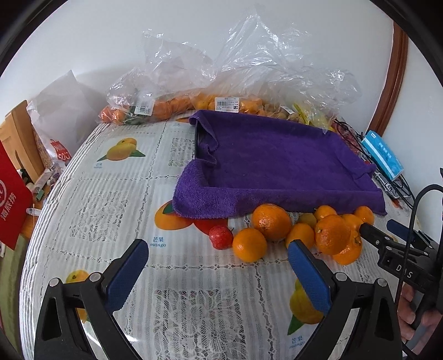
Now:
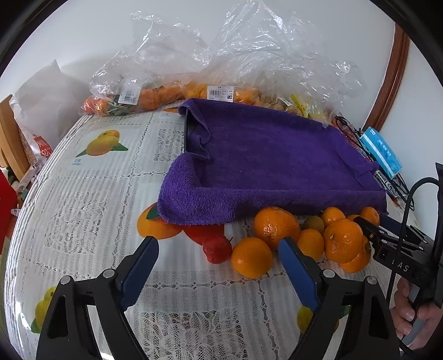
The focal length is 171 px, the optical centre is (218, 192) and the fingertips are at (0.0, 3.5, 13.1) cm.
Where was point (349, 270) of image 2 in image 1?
[341, 263]
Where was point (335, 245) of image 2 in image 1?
[323, 238]
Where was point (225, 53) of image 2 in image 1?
[229, 69]
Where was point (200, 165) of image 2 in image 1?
[209, 169]
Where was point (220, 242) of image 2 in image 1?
[223, 232]
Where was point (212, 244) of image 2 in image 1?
[216, 233]
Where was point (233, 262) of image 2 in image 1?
[234, 249]
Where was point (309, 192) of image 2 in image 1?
[302, 191]
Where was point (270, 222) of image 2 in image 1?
[265, 215]
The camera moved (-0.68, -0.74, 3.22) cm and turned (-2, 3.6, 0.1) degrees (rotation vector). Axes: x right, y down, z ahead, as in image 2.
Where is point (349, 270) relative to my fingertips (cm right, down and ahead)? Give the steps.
Match in image 1: (341, 263)
Lens distortion: too large to triangulate
Depth: about 12.8 cm
Right of the camera: about 14.1 cm
Down from the camera: about 8.5 cm
From the fingertips = (right, down, depth) - fingertips = (14.1, 8.5, 12.8) - (0.0, 3.5, 13.1) = (14.1, 5.0, -0.3) cm
Between the fingers? no
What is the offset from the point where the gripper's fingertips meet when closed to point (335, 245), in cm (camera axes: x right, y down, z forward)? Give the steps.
Match in image 1: (323, 238)
Lens distortion: too large to triangulate
Depth: about 11.9 cm
Right of the camera: about 10.3 cm
Down from the camera: about 4.7 cm
From the fingertips = (right, down, depth) - fingertips = (10.3, 4.7, 11.9) - (0.0, 3.5, 13.1) = (10.3, 1.2, -1.2) cm
Between the fingers? no
